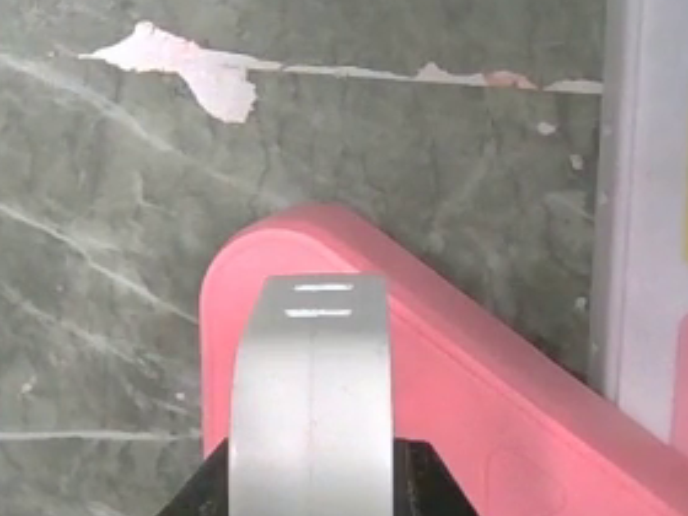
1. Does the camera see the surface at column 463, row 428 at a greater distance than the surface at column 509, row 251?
Nope
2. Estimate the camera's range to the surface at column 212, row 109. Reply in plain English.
Relative to the camera, the surface at column 212, row 109 sits at a depth of 0.219 metres.
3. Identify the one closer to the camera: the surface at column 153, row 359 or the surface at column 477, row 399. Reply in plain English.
When the surface at column 153, row 359 and the surface at column 477, row 399 are compared by distance to the camera, the closer is the surface at column 477, row 399.
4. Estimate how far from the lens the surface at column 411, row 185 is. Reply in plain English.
The depth at the surface at column 411, row 185 is 0.219 metres.
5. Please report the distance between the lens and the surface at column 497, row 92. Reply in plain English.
The depth at the surface at column 497, row 92 is 0.215 metres.
